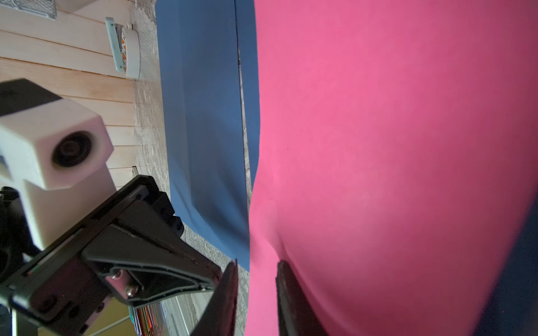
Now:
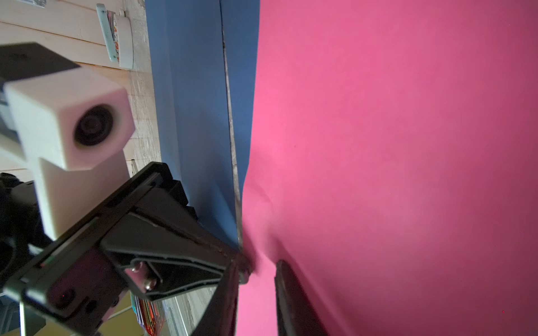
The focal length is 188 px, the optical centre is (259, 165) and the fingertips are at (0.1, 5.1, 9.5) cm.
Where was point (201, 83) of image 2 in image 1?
[216, 94]
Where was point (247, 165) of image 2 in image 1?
[256, 168]
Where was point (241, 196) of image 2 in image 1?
[251, 197]
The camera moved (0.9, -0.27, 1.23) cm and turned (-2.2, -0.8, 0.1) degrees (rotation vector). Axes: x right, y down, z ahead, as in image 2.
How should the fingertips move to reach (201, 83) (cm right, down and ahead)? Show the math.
Match in image 1: (216, 94)
Lens distortion: small
With the camera's turn undone = (216, 94) rotated by (2.2, 0.8, -0.1) degrees = (218, 86)
Disparity in x = 218 - 201 = 17 px
Pixels from centre = 218 - 259 = -41 px
Depth = (focal length × move right - pixels from centre × move ahead) / disparity = (188 × 0.9 - (-41) × 1.23) / 17 = (169.2 - (-50.43)) / 17 = 219.63 / 17 = 12.9 cm
Right of the camera ≈ -4.0 cm
Down from the camera ≈ -5.3 cm
Offset = (right, down, depth) - fingertips = (-4.0, -5.3, 12.9) - (0.1, 5.1, 9.5) = (-4.1, -10.4, 3.4) cm
Between the fingers? no
